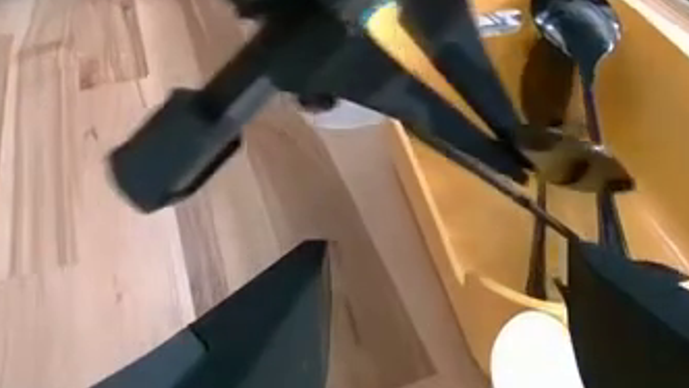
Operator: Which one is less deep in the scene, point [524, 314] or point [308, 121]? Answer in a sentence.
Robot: Of point [524, 314] and point [308, 121], the one in front from the camera's view is point [524, 314].
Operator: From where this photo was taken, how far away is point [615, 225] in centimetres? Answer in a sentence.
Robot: Along the camera's viewing axis, point [615, 225] is 26.6 cm out.
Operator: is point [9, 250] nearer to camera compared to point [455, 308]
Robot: No
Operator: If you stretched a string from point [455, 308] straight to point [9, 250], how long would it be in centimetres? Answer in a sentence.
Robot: The actual distance between point [455, 308] and point [9, 250] is close to 21.9 cm.
